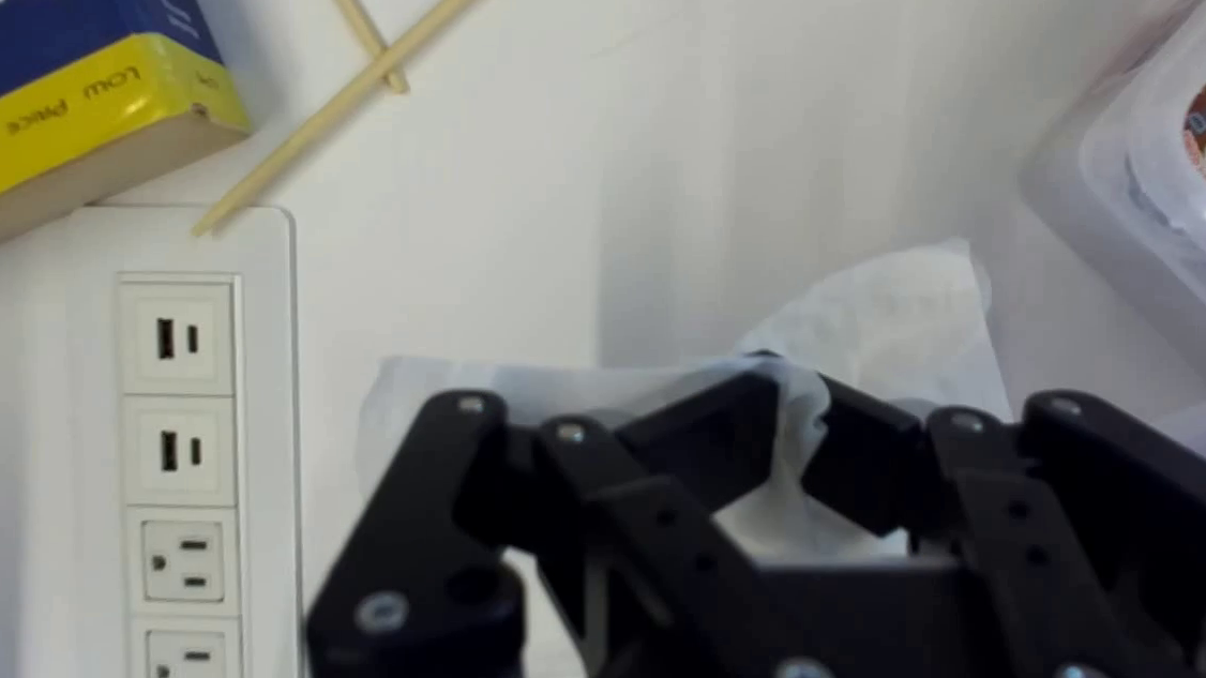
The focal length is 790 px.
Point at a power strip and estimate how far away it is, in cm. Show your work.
Location: (181, 299)
Edge pixels: (74, 447), (297, 441)
Size in the image = √((297 − 74)² + (447 − 441)²) = 223 px
Real size ≈ 7.8 cm
Depth = focal length × real size ÷ size in the image = 790 × 7.8 ÷ 223 = 27.6 cm
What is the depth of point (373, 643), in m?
0.082
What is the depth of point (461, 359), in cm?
26.3
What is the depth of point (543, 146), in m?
0.257
